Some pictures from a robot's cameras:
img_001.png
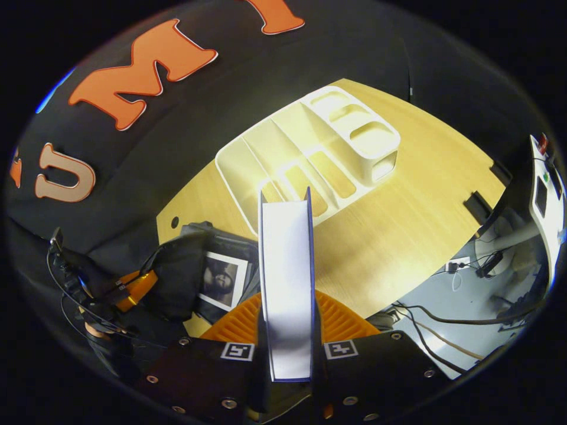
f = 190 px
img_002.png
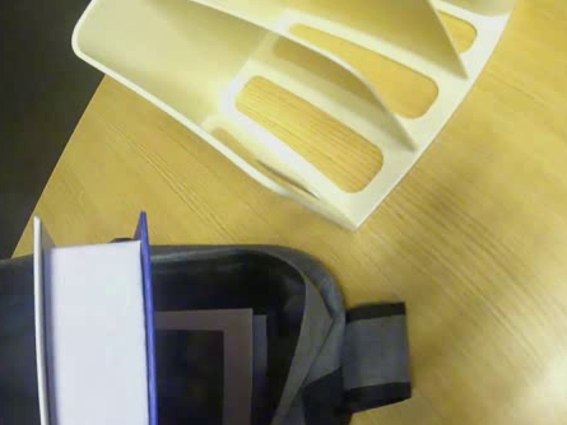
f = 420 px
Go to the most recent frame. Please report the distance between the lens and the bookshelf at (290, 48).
392 millimeters
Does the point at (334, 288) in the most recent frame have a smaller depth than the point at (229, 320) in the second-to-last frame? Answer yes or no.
no
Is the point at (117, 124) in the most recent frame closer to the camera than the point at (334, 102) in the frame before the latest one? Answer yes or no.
no
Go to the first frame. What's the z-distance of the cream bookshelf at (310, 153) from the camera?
498 millimeters
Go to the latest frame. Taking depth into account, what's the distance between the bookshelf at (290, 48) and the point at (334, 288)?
264 millimeters
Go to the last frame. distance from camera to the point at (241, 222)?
381 millimeters
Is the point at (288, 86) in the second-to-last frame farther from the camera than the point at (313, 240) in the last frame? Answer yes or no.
yes
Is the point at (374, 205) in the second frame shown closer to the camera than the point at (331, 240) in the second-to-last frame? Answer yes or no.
yes
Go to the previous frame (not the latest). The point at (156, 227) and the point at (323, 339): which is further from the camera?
the point at (156, 227)
